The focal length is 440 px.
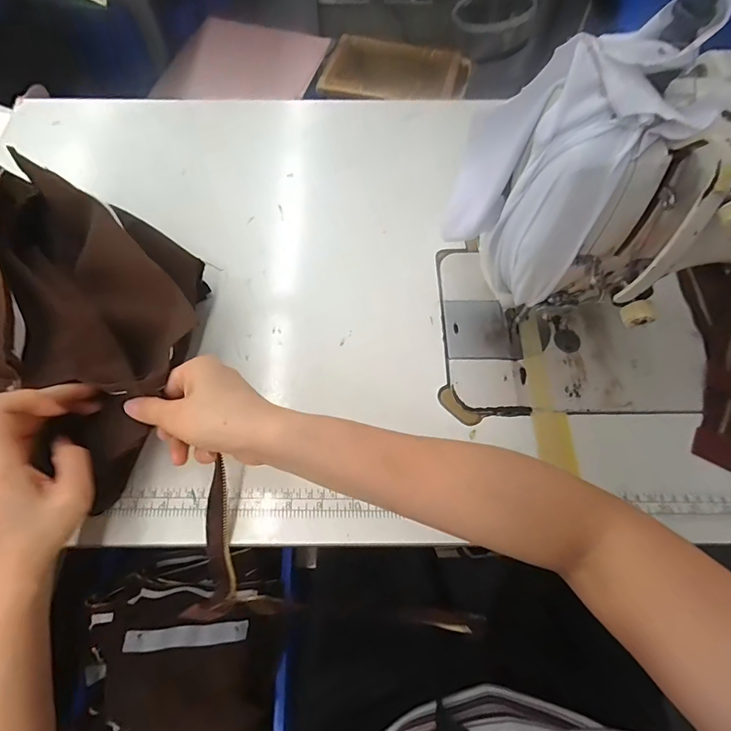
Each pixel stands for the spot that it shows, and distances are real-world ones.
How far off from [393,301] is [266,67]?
1.22 meters

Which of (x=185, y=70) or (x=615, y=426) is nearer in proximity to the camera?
(x=615, y=426)

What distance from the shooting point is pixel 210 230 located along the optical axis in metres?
0.47

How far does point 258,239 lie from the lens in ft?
1.54

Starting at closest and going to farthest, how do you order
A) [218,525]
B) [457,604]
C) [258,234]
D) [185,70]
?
[218,525]
[258,234]
[457,604]
[185,70]

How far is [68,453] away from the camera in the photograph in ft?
0.96

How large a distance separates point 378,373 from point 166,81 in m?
1.36

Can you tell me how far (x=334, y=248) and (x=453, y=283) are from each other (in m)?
0.13

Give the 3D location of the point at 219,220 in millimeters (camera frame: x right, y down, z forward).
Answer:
(-161, -160, 480)

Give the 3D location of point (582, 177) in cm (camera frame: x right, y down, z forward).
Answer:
(10.9, -9.5, 22.4)

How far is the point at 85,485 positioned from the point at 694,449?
47.7cm

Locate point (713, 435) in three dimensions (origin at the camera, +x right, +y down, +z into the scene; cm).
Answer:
(29.7, 6.0, 38.1)

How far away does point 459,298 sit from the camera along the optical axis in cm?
43.7

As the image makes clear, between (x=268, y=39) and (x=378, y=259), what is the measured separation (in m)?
1.29

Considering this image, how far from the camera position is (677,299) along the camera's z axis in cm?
44.0

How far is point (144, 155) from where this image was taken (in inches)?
20.59

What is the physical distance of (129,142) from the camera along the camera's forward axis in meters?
0.53

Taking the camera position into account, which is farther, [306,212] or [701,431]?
[306,212]

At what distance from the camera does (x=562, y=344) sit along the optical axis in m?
0.42

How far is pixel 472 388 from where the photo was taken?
39.8cm

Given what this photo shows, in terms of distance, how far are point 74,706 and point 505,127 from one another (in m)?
1.00

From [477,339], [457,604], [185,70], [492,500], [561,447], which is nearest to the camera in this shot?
[492,500]
